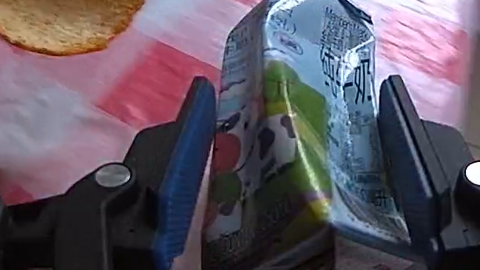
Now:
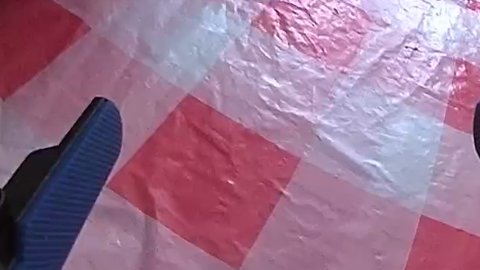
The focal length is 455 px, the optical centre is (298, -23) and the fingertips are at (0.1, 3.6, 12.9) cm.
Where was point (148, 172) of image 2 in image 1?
[126, 93]
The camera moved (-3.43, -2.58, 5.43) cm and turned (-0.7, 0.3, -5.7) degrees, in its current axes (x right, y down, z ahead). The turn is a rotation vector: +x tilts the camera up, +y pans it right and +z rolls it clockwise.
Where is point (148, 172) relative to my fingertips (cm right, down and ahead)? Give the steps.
Same point in image 1: (126, 93)
Lens distortion: too large to triangulate
Estimated depth ≈ 15.0 cm
Right of the camera ≈ -5.5 cm
Down from the camera ≈ 7.2 cm
Offset = (right, down, depth) − fingertips = (-5.5, 7.2, 15.0) − (0.1, 3.6, 12.9) = (-5.6, 3.6, 2.1) cm
Between the fingers? no
